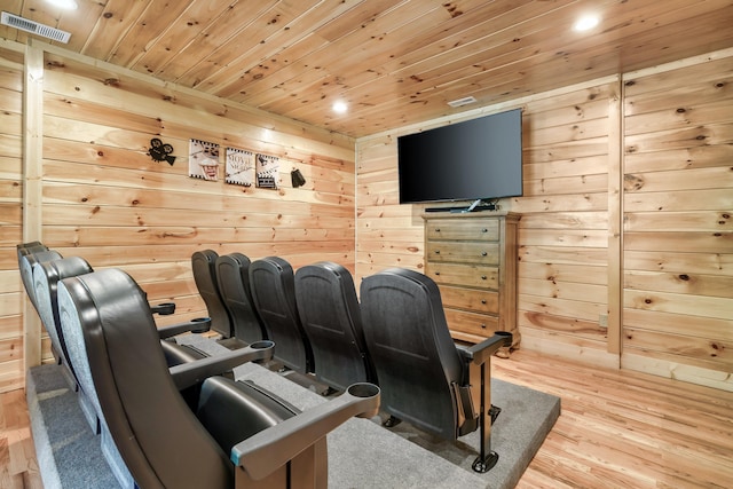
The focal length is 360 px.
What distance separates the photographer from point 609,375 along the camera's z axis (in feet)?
9.61

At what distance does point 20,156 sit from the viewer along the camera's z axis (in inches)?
103

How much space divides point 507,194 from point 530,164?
428mm

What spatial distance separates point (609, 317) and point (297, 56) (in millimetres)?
3427

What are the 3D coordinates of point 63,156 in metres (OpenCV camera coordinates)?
(-2.35, -0.68, 2.76)

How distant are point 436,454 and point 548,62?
298 cm

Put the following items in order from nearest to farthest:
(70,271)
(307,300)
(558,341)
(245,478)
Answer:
1. (245,478)
2. (70,271)
3. (307,300)
4. (558,341)

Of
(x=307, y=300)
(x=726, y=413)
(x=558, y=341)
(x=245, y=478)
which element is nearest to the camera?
(x=245, y=478)

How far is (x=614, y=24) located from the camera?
7.75ft

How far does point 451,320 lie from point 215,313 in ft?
7.29

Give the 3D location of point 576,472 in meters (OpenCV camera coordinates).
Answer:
(1.02, 1.10, 1.72)

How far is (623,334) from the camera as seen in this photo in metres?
3.04

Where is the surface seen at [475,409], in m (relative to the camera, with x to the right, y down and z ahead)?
(0.46, 0.70, 1.51)

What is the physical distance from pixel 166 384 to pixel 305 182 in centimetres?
404

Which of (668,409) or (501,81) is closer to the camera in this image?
(668,409)

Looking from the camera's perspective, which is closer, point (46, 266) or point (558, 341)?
point (46, 266)

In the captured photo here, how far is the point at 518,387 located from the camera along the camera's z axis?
240cm

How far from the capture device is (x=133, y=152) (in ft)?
10.2

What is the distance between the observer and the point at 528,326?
11.6 ft

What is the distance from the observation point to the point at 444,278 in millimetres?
3656

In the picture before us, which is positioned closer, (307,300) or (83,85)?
(307,300)

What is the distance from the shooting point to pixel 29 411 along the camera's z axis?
220 cm

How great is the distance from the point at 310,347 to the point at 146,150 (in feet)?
7.85
